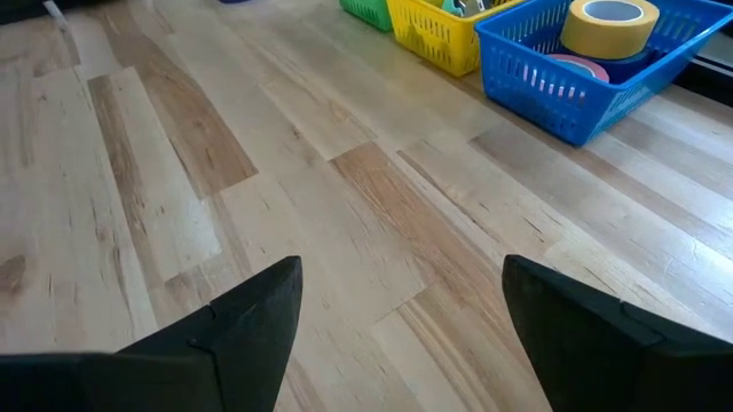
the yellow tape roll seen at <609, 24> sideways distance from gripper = Right by 0.16 m.
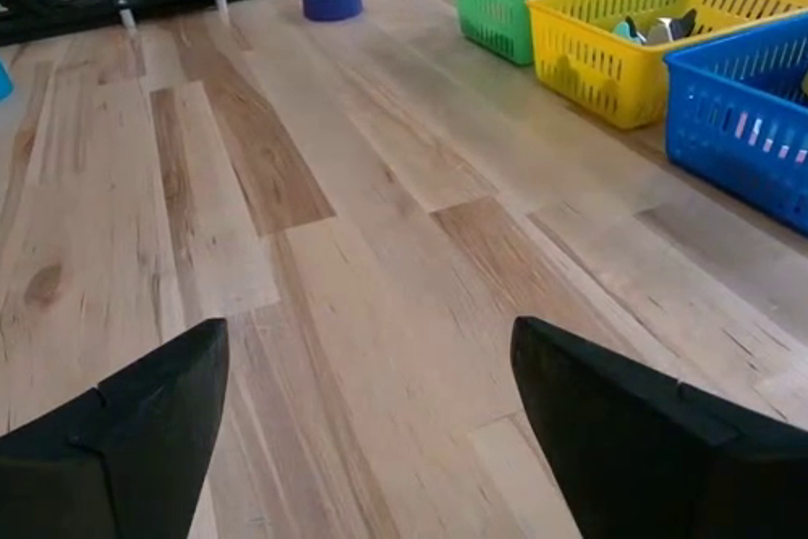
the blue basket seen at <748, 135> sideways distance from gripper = Right by 0.18 m.
